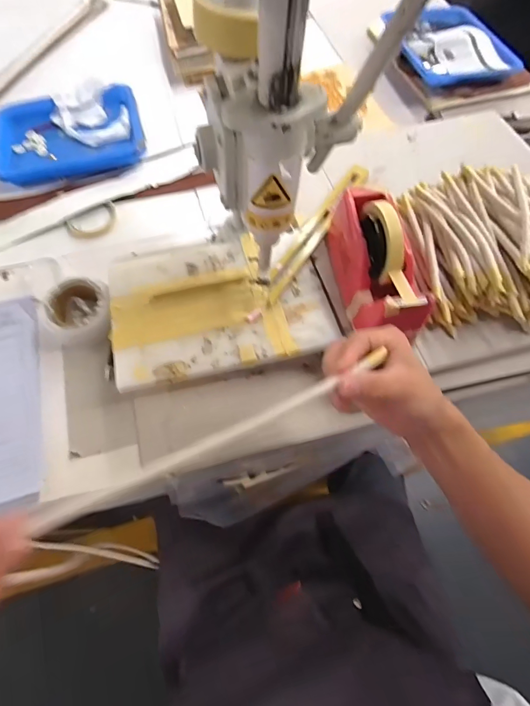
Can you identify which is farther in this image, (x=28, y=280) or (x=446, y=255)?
(x=28, y=280)

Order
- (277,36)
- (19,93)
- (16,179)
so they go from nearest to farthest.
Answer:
(277,36), (16,179), (19,93)

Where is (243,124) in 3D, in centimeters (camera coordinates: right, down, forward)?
(-1.9, -18.8, 30.1)

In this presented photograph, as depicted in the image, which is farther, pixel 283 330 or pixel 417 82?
pixel 417 82

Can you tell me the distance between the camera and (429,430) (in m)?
0.368

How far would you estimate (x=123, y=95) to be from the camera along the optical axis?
0.721 meters

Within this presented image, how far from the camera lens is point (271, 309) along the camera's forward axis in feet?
1.730

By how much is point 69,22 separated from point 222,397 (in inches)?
40.70

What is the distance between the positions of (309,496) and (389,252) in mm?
568

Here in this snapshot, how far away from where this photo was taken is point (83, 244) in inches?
24.73

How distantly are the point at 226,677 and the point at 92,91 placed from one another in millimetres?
1012

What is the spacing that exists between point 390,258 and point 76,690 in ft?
2.130

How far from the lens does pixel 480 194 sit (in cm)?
51.1

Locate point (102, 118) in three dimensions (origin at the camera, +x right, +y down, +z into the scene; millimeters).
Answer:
(-330, -476, 718)

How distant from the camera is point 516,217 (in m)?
0.481

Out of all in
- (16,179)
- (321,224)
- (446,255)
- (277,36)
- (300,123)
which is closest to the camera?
(277,36)

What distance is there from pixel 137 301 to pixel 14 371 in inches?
8.13

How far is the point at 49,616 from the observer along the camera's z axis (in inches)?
19.85

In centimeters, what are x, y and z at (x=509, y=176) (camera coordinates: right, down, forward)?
(31.8, -23.5, 52.5)

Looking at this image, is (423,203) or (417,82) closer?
(423,203)

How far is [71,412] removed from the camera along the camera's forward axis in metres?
0.514

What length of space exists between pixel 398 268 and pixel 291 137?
0.210 metres

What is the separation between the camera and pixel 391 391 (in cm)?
33.4
